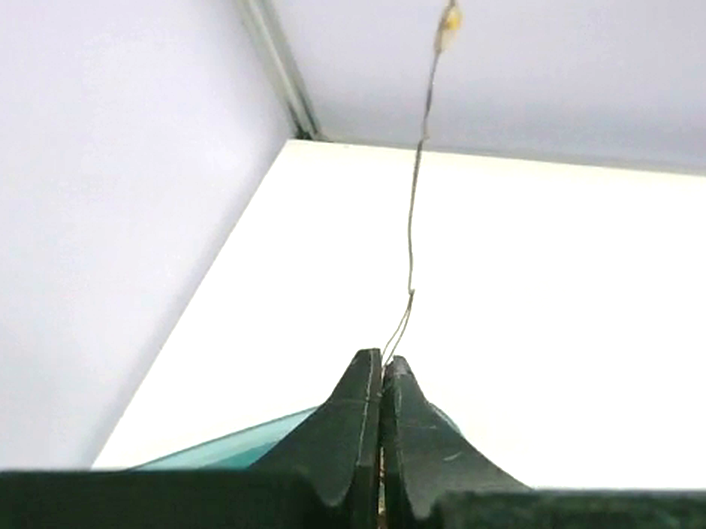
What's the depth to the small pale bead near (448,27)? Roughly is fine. The depth is 67 centimeters.
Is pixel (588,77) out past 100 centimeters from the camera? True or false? False.
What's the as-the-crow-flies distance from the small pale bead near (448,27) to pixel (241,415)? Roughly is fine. Around 48 centimeters, point to point.
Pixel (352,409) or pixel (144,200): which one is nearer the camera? Pixel (352,409) is nearer.
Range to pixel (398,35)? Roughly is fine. The depth is 71 centimeters.
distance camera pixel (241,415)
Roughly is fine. Somewhere near 61 centimeters.
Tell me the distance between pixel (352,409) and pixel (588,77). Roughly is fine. Close to 66 centimeters.
